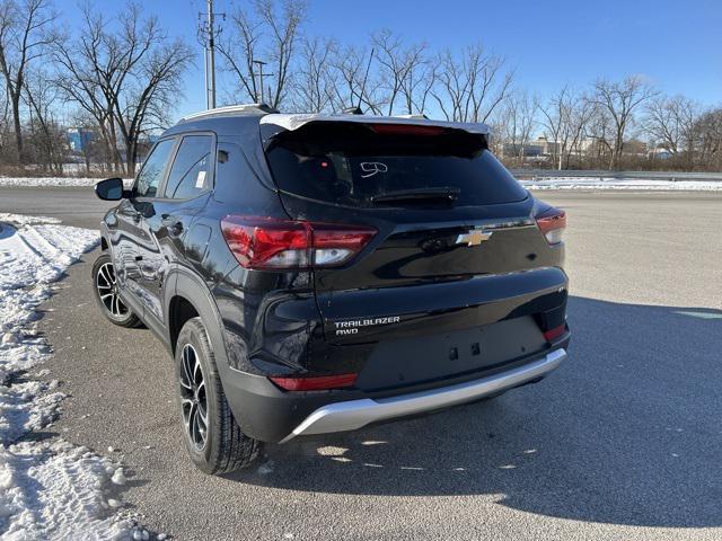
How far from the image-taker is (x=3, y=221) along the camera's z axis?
13000 millimetres

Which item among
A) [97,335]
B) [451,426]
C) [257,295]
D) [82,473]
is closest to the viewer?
[257,295]

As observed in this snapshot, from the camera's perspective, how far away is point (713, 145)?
55.8 metres

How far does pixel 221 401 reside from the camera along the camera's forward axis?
2.50 meters

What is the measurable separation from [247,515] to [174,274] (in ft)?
4.35

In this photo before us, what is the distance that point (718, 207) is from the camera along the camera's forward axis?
61.3ft

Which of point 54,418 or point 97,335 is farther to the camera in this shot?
point 97,335

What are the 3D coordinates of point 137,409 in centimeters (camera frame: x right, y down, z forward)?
(-148, 92, 349)

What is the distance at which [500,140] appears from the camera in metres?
59.3

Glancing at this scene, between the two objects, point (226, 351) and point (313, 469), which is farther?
point (313, 469)

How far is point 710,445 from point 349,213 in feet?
8.31

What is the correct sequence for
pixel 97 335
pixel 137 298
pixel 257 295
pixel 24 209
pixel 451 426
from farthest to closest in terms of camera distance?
pixel 24 209, pixel 97 335, pixel 137 298, pixel 451 426, pixel 257 295

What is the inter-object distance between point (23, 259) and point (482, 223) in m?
8.08

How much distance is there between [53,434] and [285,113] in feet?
7.65

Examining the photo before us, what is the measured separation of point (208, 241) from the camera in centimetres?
254

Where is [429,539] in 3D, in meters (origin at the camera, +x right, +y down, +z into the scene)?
(0.30, 1.18, 2.31)

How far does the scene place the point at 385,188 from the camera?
2422mm

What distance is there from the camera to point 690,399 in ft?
11.8

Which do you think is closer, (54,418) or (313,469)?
(313,469)

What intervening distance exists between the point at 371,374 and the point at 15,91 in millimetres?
53109

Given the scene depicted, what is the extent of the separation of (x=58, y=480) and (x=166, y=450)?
549 mm

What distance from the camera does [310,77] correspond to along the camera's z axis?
44.8m

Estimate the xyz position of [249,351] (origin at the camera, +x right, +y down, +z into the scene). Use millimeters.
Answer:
(-474, 344, 2248)
